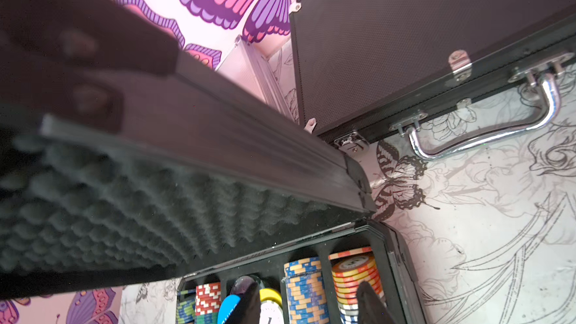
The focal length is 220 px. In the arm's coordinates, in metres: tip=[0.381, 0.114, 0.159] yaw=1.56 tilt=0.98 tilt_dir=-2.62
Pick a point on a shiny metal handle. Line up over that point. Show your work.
Shiny metal handle: at (547, 86)
Spot straight below the gripper: (386, 277)
Gap right in the picture ≈ 0.123 m
Gap up in the picture ≈ 0.125 m
Picture right, in the arm's axes = (cos(yaw), sin(yaw)) = (cos(1.56), sin(1.56)) = (0.011, 1.000)
Picture up, in the arm's axes = (-sin(yaw), cos(yaw)) = (-1.000, 0.011)
Move = gap right · picture right + gap up · picture up = 0.123 · (0.011, 1.000) + 0.125 · (-1.000, 0.011) = (-0.124, 0.124) m
Target = tip + move = (0.381, 0.114) + (-0.124, 0.124) = (0.257, 0.238) m
Distance to move = √((-0.124)² + 0.124²) = 0.175 m
Lined up already (within 0.02 m)? 0.175 ≥ 0.02, so no
